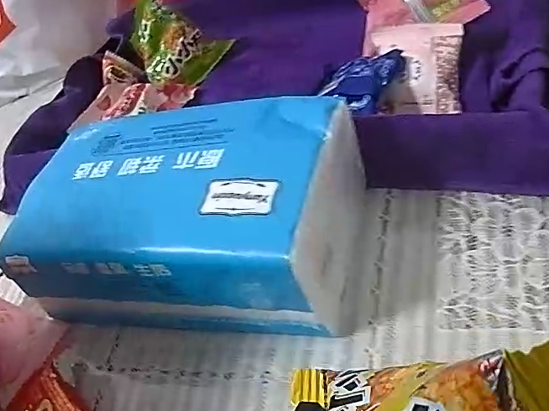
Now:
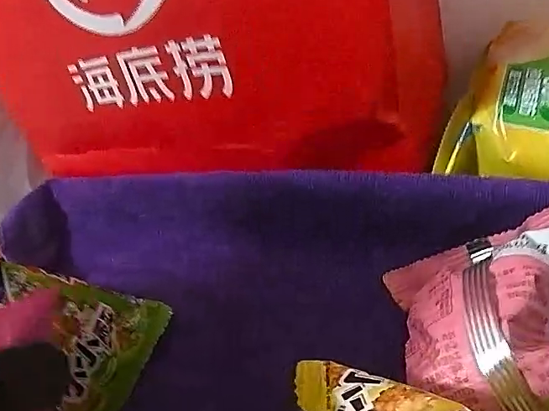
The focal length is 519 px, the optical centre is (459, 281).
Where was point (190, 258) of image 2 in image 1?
[243, 27]
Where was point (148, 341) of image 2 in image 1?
[219, 54]
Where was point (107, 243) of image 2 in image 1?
hidden
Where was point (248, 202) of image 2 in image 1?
out of view
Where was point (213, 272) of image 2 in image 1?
[258, 29]
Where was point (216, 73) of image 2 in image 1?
out of view
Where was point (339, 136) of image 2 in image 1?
out of view
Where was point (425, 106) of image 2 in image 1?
out of view
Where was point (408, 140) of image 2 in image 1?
out of view
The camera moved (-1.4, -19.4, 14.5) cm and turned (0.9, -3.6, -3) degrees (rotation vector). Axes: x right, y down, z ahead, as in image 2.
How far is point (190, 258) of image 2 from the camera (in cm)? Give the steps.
Match in image 1: (243, 27)
Lens distortion: too large to triangulate
Depth ~ 21.8 cm
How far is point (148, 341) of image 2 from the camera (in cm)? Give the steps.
Match in image 1: (219, 54)
Lens distortion: too large to triangulate
Depth ~ 18.8 cm
